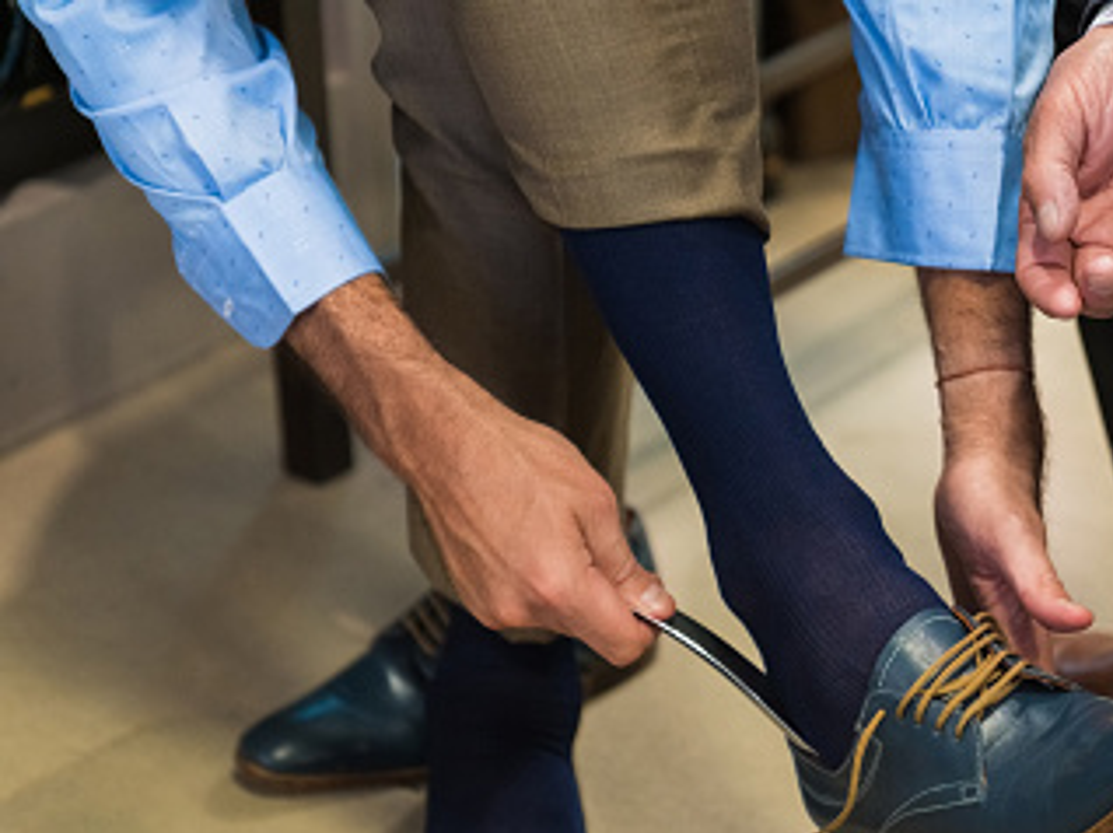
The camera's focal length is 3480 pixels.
* **depth reading for the navy sock at (754,463):** 1.7 m
* **the blue leather dress shoe at (383,708) distance from viewpoint:** 2.1 m
* **the spot at pixel (943,215) z distance from camera:** 1.9 m
* **the navy sock at (754,463) → the blue leather dress shoe at (383,708) length:** 0.5 m
* **3D distance between the spot at pixel (925,659) and the spot at pixel (197,201):** 0.5 m
* **the spot at pixel (197,201) z-depth:** 1.8 m
* **the spot at pixel (36,477) ↔ the spot at pixel (943,215) distance:** 0.9 m
